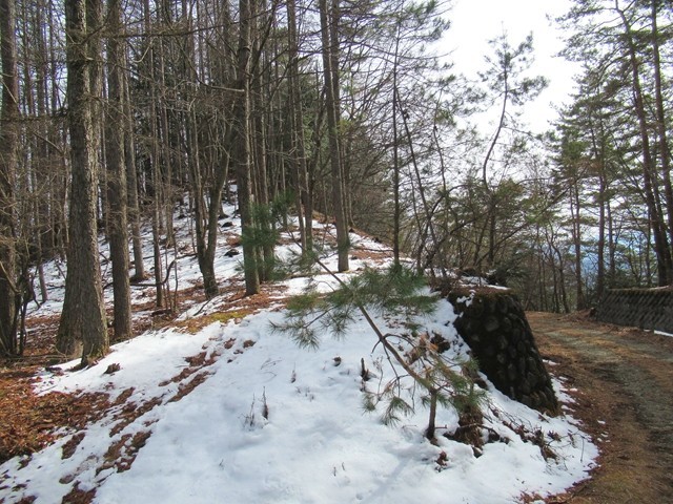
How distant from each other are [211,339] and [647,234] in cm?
2101

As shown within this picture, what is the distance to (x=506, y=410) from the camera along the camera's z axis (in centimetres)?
448

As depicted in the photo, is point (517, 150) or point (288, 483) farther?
point (517, 150)

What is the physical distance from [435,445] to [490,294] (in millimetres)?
2290

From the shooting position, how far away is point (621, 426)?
4.66m

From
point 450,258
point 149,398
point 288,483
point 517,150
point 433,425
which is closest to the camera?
point 288,483

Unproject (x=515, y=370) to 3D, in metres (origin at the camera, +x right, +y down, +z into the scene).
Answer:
(2.15, 1.42, 4.93)

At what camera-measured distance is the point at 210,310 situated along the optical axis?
25.2 ft

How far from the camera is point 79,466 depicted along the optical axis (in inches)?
138

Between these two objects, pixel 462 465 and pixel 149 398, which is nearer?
pixel 462 465

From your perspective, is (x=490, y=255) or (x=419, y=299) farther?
(x=490, y=255)

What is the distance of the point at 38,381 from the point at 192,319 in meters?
2.10

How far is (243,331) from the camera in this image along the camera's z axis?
573cm

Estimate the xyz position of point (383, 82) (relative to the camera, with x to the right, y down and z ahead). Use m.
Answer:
(0.97, -3.53, 8.55)

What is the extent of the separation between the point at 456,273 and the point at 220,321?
3.66 m

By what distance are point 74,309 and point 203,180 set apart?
741 centimetres

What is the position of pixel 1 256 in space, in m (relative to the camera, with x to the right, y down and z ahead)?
(-5.65, 0.08, 6.94)

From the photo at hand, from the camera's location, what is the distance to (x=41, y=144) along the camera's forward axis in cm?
1120

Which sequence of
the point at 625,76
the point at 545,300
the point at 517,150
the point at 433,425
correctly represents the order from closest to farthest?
the point at 433,425 → the point at 517,150 → the point at 625,76 → the point at 545,300

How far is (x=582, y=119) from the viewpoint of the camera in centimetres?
1551

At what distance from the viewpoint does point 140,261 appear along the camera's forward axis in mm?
15203

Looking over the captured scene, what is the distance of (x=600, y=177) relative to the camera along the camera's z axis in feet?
49.7

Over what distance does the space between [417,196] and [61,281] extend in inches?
655
